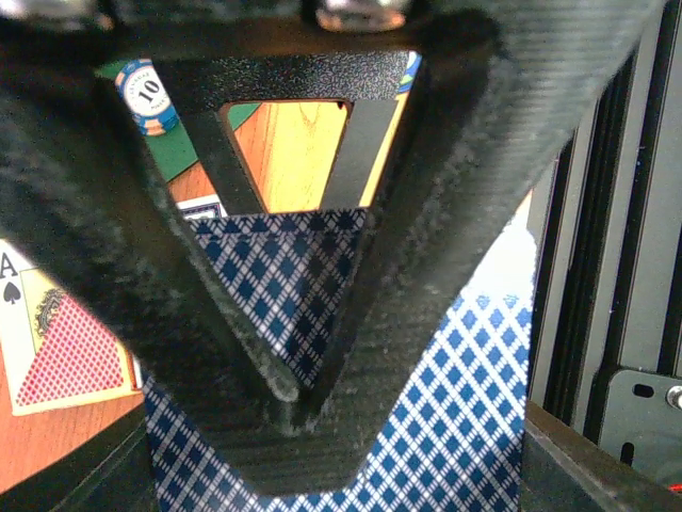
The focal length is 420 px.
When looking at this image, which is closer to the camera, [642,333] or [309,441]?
[309,441]

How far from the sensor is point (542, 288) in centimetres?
23.6

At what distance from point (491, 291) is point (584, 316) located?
19.1cm

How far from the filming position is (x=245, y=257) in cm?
6.5

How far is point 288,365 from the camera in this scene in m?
0.07

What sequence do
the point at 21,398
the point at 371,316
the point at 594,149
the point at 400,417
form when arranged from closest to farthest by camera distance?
the point at 371,316 < the point at 400,417 < the point at 21,398 < the point at 594,149

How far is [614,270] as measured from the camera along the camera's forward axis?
22.5cm

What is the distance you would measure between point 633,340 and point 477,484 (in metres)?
0.20

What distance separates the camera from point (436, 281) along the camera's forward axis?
45 millimetres

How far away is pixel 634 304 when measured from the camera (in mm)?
222

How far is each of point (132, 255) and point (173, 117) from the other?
0.21m

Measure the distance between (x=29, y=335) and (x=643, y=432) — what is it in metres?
0.32

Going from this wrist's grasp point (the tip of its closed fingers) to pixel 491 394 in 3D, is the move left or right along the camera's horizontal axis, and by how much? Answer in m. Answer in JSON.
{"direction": "right", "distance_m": 0.026}

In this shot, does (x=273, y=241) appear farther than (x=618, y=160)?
No

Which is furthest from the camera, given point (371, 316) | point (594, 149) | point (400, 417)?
point (594, 149)

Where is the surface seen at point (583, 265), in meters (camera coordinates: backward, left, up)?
(-0.232, -0.138, -0.004)

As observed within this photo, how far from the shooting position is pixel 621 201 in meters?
0.23

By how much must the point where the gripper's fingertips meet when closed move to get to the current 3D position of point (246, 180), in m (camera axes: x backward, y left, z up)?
(-0.019, 0.025, 0.055)

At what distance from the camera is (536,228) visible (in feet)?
0.76

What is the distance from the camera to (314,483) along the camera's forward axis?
0.202ft

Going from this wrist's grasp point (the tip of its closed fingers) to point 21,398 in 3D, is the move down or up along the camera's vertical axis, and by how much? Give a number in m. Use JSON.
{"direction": "down", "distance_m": 0.037}

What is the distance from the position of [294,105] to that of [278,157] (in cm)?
3.1

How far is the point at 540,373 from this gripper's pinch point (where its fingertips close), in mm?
182

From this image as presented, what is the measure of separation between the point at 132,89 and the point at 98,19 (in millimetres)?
227

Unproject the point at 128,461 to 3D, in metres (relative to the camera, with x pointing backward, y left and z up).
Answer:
(-0.062, 0.031, -0.030)

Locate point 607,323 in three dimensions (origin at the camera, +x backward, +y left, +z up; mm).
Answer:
(-224, -147, -36)

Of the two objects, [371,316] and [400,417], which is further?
[400,417]
